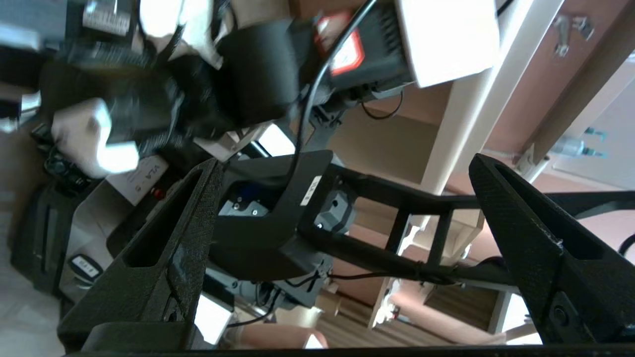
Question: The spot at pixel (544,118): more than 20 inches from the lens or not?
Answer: Yes

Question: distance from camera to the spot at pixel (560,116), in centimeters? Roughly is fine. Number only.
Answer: 109

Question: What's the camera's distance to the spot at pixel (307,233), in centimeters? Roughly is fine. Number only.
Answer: 33

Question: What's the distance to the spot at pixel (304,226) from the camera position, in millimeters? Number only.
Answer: 329

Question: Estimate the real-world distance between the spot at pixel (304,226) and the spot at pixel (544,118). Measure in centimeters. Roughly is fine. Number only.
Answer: 125

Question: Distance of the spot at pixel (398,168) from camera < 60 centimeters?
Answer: No

